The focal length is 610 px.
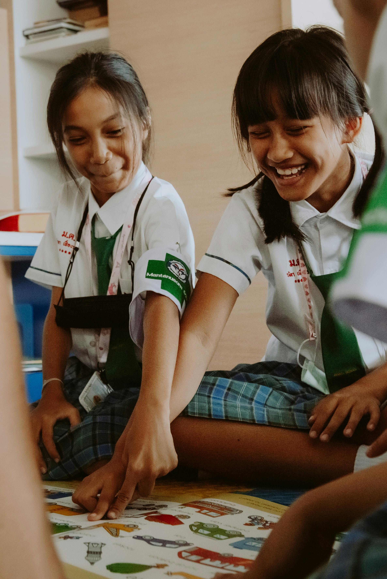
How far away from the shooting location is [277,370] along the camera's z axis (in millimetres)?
1005

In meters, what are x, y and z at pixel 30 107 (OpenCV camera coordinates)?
(-0.57, -0.63, 2.12)

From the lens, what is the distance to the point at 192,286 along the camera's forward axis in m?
1.00

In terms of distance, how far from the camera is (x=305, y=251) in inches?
37.6

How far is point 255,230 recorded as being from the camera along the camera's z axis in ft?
3.22

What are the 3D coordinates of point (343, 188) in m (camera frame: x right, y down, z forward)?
(0.24, -0.16, 0.97)

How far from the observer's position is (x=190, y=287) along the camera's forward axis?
3.12 ft

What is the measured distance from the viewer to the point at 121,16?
6.03 feet

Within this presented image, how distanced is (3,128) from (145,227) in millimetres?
1256

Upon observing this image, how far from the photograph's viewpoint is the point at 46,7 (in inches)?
84.1

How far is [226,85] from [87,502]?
4.15 ft

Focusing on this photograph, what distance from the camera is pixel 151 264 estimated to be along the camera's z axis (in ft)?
2.91

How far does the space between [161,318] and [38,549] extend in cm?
55

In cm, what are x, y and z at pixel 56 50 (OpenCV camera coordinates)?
(-45, -79, 201)

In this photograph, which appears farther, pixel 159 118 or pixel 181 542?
pixel 159 118

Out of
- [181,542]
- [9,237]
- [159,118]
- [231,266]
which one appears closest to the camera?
[181,542]

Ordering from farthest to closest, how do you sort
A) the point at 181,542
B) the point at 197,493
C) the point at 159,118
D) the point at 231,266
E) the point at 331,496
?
1. the point at 159,118
2. the point at 231,266
3. the point at 197,493
4. the point at 181,542
5. the point at 331,496

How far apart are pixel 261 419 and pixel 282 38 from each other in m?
0.56

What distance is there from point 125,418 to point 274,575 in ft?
1.70

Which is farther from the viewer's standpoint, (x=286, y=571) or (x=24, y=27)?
(x=24, y=27)

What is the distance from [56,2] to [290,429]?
74.7 inches

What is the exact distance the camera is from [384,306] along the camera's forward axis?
0.70ft
